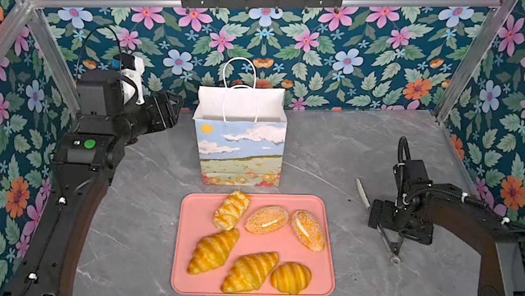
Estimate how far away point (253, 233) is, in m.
0.943
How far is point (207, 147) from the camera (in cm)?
92.5
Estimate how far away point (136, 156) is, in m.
1.135
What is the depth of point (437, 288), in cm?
87.3
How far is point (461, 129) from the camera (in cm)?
117.9
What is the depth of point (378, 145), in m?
1.150
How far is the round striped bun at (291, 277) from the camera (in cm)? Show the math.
True size ≈ 8.9 cm
Opposite edges: (273, 268), (309, 286)
Apparent size = √((309 − 273)² + (286 − 268)²) = 40 px
Focal length ≈ 380 px
Distance = focal length × true size ÷ apparent size = 380 × 8.9 ÷ 40 = 84.5 cm
